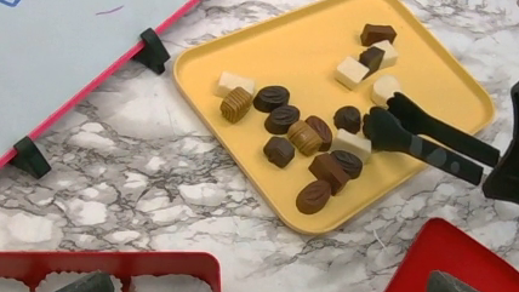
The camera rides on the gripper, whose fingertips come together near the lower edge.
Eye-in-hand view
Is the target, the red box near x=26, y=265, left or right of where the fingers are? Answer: left
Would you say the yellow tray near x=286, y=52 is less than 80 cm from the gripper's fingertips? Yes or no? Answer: yes
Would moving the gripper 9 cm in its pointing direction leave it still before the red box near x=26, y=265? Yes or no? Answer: yes
